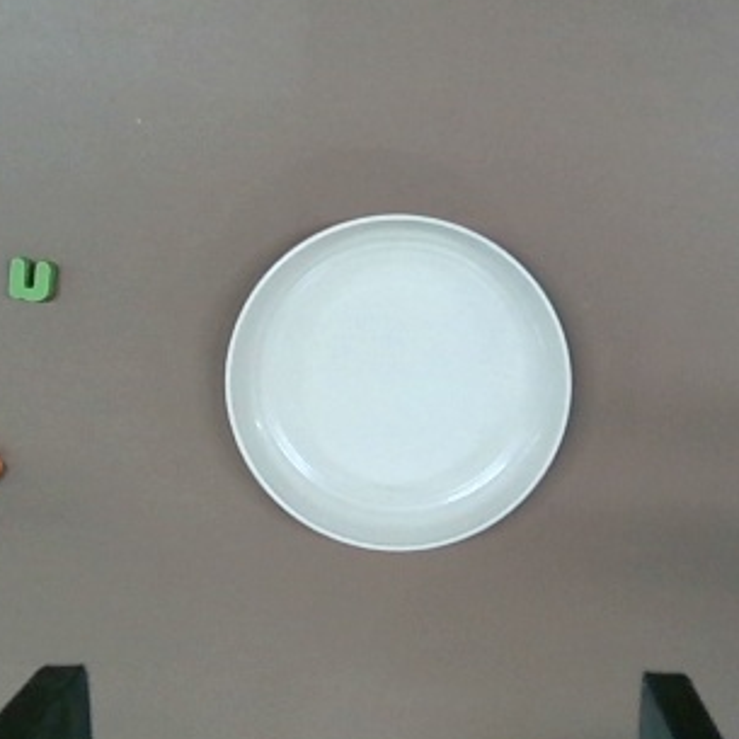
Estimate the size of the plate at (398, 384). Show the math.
Real size ≈ 19.9 cm
Edge pixels: (226, 382), (570, 382)
Size in pixels = 570 − 226 = 344 px
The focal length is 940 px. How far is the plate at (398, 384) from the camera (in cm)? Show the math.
Distance = focal length × real size / size in pixels = 940 × 19.9 / 344 = 54.4 cm
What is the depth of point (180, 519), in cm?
58.0
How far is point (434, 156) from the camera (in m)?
0.54
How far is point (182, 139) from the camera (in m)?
0.54
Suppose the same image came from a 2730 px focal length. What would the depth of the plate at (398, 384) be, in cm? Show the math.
Distance = focal length × real size / size in pixels = 2730 × 19.9 / 344 = 157.9 cm
